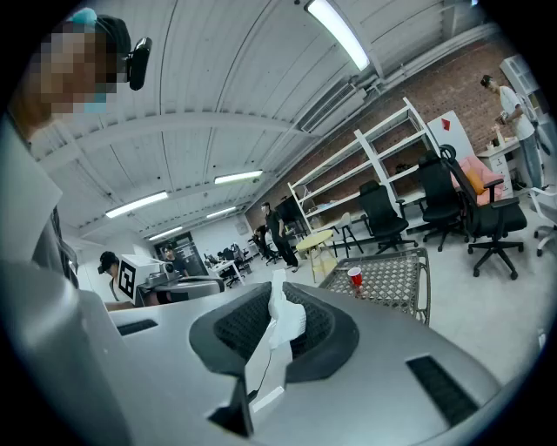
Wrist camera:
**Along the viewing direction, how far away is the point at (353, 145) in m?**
~2.06 meters

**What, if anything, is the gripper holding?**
Nothing clearly visible.

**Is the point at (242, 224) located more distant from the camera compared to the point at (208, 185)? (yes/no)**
Yes

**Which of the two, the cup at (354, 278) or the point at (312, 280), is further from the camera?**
The point at (312, 280)

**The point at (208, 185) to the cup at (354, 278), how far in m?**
~3.81 meters

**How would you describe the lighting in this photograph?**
The room is brightly lit by long white fixtures on the ceiling.

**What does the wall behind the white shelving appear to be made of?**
Reddish-brown brick.

